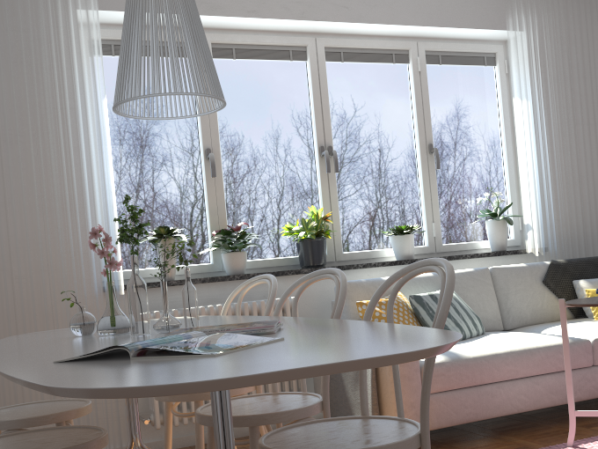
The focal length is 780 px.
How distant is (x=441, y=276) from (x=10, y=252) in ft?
9.17

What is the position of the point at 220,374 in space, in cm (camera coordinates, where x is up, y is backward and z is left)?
(-22, -115, 12)

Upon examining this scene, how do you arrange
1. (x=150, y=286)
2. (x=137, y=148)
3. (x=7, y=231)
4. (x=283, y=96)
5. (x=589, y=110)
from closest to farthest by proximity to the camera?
(x=7, y=231) < (x=150, y=286) < (x=137, y=148) < (x=283, y=96) < (x=589, y=110)

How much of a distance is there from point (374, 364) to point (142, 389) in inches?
14.1

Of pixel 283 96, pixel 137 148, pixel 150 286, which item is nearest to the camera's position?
pixel 150 286

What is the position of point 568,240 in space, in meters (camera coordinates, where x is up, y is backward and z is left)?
(-0.11, -5.40, -1.88)

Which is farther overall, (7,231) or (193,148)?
(193,148)

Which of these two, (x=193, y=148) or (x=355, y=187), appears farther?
(x=355, y=187)

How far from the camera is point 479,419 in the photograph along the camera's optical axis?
3.75 meters

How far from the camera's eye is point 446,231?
17.7 ft

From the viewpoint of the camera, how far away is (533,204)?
5.29 meters

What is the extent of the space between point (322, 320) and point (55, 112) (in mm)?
2540

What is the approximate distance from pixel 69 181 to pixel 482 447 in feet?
8.21

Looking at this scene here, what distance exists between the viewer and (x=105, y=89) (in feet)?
14.0

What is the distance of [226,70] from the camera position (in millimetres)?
4906

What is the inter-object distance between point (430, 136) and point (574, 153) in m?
1.04

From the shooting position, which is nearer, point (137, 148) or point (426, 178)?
point (137, 148)

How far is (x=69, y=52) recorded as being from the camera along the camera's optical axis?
13.8 feet

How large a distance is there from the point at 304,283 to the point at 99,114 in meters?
2.08

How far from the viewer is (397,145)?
532 cm

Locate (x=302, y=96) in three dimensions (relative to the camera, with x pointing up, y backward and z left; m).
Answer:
(0.82, -5.08, -0.02)

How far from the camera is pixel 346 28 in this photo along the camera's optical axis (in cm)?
508

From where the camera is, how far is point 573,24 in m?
5.54
